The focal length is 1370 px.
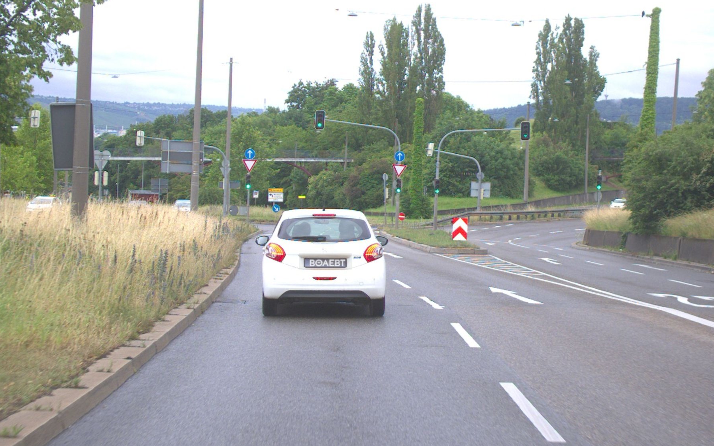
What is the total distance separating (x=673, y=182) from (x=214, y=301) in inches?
1471

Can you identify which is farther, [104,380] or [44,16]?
[44,16]

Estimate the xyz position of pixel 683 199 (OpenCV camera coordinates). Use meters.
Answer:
(12.86, -0.92, 53.84)

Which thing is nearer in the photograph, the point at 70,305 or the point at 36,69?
the point at 70,305

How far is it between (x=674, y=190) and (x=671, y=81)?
15.0m

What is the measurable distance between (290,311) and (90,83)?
1604 centimetres

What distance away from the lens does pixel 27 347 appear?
39.5 feet

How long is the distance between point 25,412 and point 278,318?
8.82m

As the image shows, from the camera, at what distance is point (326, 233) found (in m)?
17.5

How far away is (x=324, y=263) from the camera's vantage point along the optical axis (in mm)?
17453

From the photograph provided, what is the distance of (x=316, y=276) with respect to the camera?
17.4 m

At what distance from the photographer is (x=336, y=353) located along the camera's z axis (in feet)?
46.2

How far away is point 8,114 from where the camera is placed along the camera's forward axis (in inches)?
956

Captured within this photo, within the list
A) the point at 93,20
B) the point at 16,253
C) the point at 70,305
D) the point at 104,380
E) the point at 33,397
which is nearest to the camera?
the point at 33,397

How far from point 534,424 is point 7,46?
1805cm

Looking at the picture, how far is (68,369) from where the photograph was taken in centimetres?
1086

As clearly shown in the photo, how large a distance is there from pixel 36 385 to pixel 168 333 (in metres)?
4.66

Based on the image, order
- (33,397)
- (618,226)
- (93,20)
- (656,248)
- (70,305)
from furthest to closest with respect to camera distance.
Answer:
(618,226), (656,248), (93,20), (70,305), (33,397)

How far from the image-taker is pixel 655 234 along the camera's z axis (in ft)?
182

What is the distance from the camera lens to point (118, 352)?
12.3 meters

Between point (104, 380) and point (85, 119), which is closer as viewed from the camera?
point (104, 380)

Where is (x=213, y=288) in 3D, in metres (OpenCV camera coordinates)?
(-2.35, 1.07, 22.37)

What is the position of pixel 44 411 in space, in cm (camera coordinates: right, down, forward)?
(-203, 122, 890)
